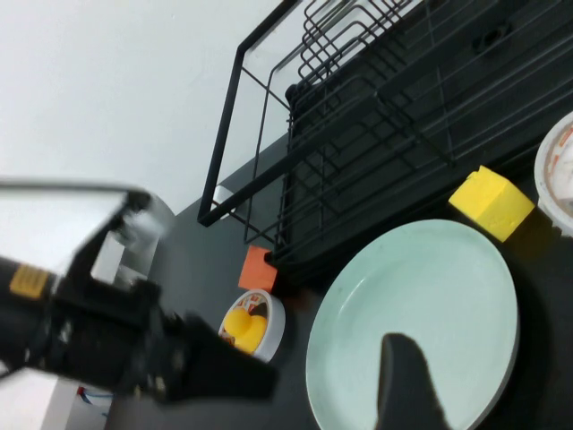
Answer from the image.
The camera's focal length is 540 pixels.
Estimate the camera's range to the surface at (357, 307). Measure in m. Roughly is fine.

Relative to the camera, the surface at (357, 307) sits at a depth of 0.48 m.

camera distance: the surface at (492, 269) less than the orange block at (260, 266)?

Yep

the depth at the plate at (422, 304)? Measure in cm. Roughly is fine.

Seen from the camera, the plate at (422, 304) lies at a depth of 43 cm.

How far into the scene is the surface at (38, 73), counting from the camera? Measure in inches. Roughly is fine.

From the viewpoint of this photo, the surface at (38, 73) is 30 in away.

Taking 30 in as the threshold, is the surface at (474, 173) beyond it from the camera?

Nope

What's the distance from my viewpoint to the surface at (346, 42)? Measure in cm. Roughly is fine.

The surface at (346, 42) appears at a camera distance of 72 cm.

